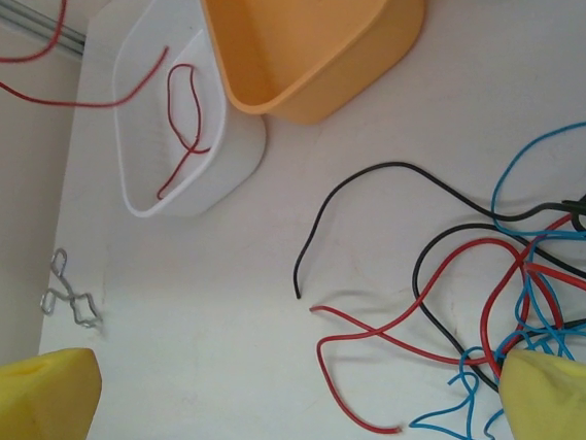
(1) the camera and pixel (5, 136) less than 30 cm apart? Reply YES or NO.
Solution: NO
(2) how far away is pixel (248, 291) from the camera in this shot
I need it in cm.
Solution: 36.6 cm
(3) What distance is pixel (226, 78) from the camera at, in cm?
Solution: 33.2 cm
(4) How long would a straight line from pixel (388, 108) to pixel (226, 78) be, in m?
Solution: 0.133 m
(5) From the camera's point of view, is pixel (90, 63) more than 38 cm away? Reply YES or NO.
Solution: YES
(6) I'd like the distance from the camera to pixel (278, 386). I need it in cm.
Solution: 32.4 cm
